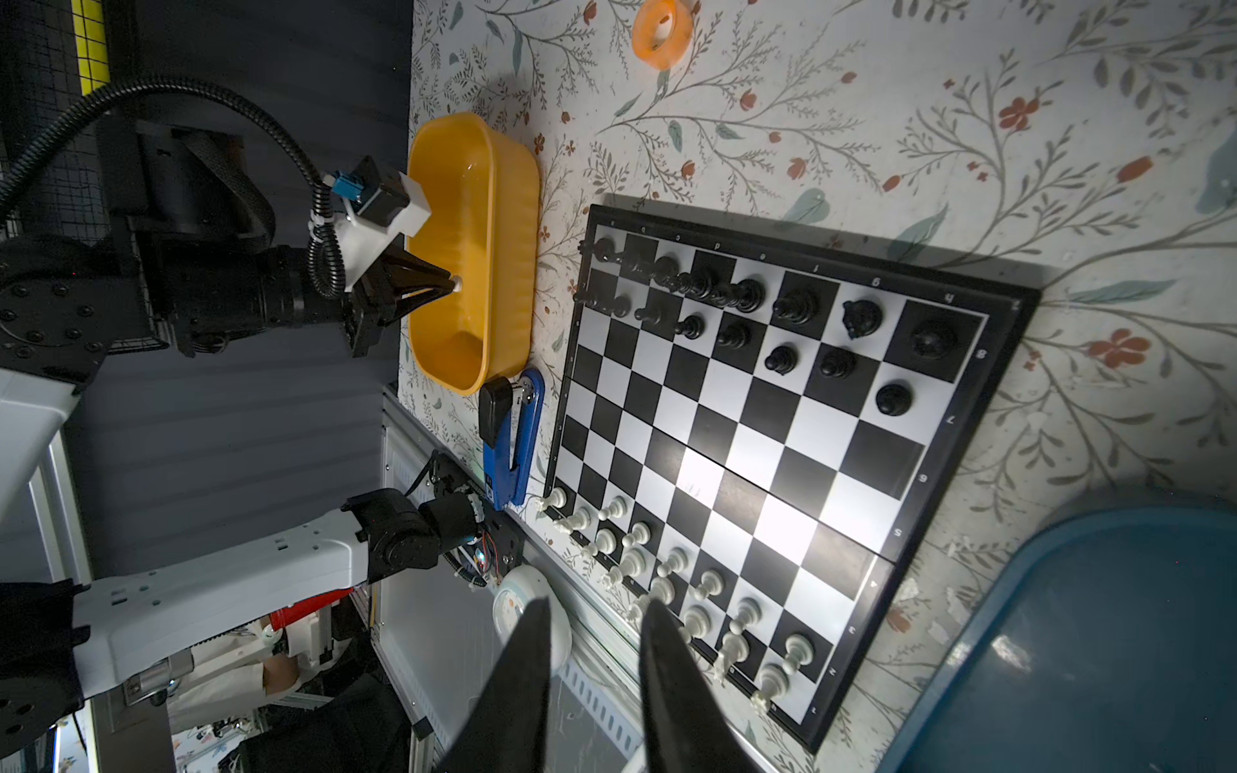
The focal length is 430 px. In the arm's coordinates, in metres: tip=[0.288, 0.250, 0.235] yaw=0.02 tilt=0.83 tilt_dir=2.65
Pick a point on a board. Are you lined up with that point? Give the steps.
Board: at (767, 473)
Where the gripper would land, going straight down: (847, 444)
Error right in the image ≈ -0.046 m
Error up in the image ≈ -0.026 m
Image right, in the arm's axes = (cos(yaw), sin(yaw)) = (cos(0.02), sin(0.02)) = (1.000, 0.020)
Image up, in the arm's axes = (-sin(yaw), cos(yaw)) = (-0.020, 1.000)
Move = error right * image right + error up * image up = -0.046 * (1.000, 0.020) + (-0.026) * (-0.020, 1.000) = (-0.045, -0.027) m
Target = tip + move = (0.288, 0.250) + (-0.045, -0.027) = (0.243, 0.223) m
Length of the move = sqrt((-0.045)^2 + (-0.027)^2) = 0.052 m
Lined up (within 0.02 m)? 0.052 >= 0.02, so no
